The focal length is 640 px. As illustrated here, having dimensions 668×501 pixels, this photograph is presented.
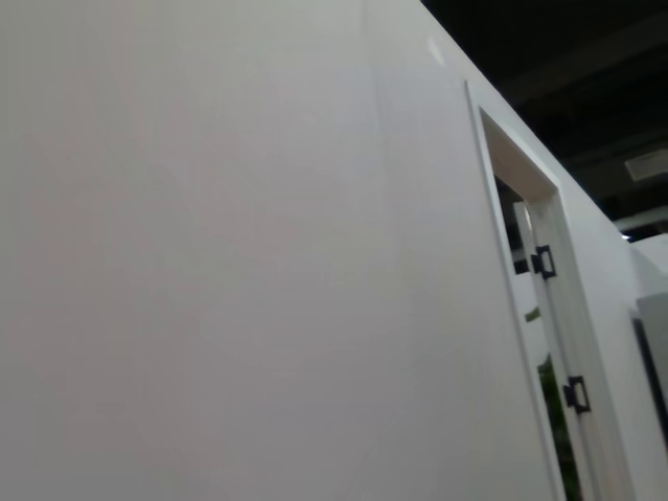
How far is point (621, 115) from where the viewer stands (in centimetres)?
636.8

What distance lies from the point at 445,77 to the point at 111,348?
1.283 meters

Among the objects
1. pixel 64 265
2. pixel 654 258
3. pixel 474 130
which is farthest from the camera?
pixel 654 258

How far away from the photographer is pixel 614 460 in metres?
2.100

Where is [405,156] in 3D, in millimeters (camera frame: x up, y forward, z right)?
(183, 1238, 138)

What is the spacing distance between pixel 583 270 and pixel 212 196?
79.12 inches

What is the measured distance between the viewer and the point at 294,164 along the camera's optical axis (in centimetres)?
88.0

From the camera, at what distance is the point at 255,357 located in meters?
0.695

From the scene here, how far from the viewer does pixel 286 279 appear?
2.582 feet

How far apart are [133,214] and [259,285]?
183 millimetres

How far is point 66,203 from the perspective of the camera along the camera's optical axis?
0.546 m

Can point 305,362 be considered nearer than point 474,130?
Yes

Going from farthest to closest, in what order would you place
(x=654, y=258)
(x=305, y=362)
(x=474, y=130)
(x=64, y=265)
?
(x=654, y=258) > (x=474, y=130) > (x=305, y=362) > (x=64, y=265)

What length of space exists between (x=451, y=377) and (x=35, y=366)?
30.81 inches

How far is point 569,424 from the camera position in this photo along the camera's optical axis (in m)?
2.185

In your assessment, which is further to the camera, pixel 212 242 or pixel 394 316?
pixel 394 316

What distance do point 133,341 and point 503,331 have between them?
40.73 inches

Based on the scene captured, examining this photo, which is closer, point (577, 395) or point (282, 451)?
point (282, 451)

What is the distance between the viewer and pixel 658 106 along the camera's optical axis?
633.4 cm

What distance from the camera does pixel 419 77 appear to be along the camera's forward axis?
144.6 cm

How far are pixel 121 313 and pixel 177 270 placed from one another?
0.281 feet

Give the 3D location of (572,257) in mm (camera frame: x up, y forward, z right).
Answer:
(-27, 2366, 875)

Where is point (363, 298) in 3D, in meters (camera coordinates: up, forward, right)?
(-0.071, 0.936, 0.043)
